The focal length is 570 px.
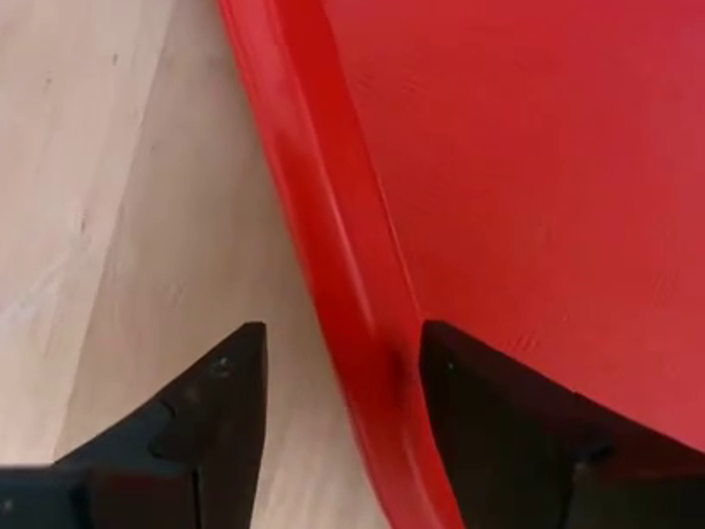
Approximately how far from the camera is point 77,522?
1.34 inches

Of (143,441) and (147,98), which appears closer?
(143,441)

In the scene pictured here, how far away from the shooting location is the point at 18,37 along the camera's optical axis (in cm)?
10.7

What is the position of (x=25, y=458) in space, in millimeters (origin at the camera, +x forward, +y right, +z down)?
(113, -70, 41)

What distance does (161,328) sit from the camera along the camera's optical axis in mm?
117

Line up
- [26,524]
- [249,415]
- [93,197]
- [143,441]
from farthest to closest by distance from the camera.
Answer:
[93,197] → [249,415] → [143,441] → [26,524]

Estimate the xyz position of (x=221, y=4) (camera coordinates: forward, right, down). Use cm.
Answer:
(10.9, -2.6, -5.2)

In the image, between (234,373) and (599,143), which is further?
(599,143)

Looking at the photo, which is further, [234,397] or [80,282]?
[80,282]

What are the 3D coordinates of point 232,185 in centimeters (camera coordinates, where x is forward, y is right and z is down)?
(11.8, -2.6, -1.7)

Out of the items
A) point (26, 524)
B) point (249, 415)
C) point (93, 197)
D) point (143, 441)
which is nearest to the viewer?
point (26, 524)

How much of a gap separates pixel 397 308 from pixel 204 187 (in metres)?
0.048

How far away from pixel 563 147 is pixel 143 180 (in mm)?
92

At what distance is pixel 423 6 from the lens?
0.399ft

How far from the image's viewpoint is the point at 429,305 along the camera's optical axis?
127 millimetres

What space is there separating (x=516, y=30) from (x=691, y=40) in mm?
41

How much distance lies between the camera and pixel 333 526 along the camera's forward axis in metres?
0.128

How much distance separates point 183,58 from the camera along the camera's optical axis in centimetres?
11.4

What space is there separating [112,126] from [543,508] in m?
0.102

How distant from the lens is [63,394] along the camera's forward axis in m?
0.114

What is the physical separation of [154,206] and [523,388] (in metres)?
0.080

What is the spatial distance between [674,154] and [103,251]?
0.128 meters

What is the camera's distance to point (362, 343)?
11.5cm
